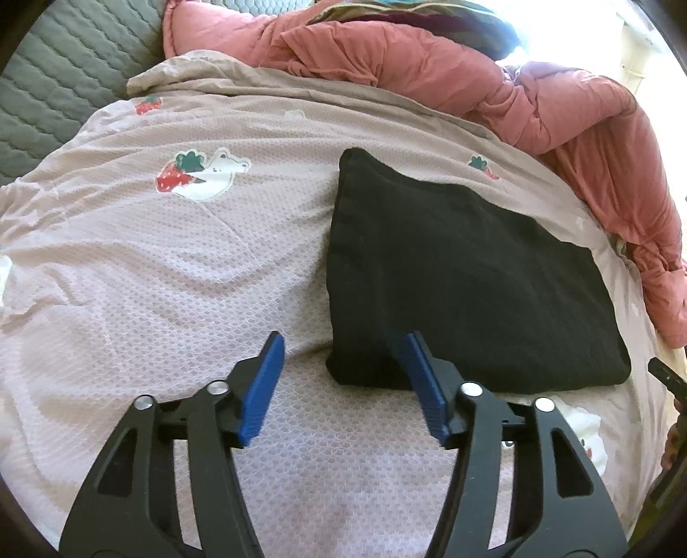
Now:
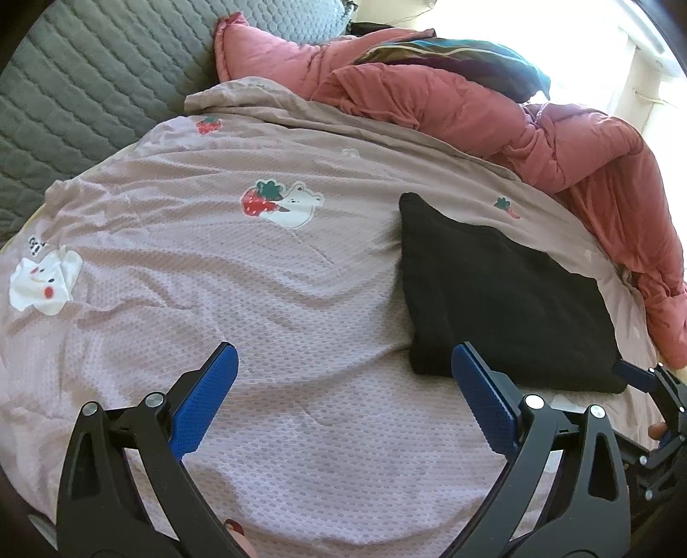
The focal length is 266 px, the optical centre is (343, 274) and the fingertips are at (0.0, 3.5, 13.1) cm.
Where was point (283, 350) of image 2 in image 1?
[164, 352]
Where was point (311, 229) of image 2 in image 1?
[225, 199]
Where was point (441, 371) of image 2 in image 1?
[377, 380]
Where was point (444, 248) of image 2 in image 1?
[393, 209]
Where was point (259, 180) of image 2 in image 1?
[179, 152]
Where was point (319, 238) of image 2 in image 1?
[232, 209]
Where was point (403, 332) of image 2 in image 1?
[327, 323]
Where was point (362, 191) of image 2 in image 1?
[299, 152]
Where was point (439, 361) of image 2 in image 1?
[374, 365]
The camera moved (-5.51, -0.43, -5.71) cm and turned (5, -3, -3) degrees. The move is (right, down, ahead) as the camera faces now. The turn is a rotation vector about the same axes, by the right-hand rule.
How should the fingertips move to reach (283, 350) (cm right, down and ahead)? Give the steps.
Match in image 1: (164, 352)
Lens distortion: too large to triangulate
Depth by eye ≈ 17.8 cm
Right of the camera ≈ -4.2 cm
Down from the camera ≈ 5.4 cm
From the fingertips = (right, down, depth) − fingertips = (-4.2, 5.4, 17.8) − (0.0, 3.5, 13.1) = (-4.2, 1.9, 4.7) cm
Would the fingertips close on that exact spot? no
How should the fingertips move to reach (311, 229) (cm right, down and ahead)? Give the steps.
Match in image 1: (225, 199)
Lens distortion: too large to triangulate
Depth by eye ≈ 27.6 cm
Right of the camera = (x − centre x) × depth / focal length = (311 − 343) × 27.6 / 266 = -3.3 cm
Down from the camera = (y − centre y) × depth / focal length = (229 − 274) × 27.6 / 266 = -4.7 cm
From the fingertips = (right, down, depth) − fingertips = (-3.3, -4.7, 27.6) − (0.0, 3.5, 13.1) = (-3.3, -8.2, 14.5) cm
Would the fingertips close on that exact spot? no
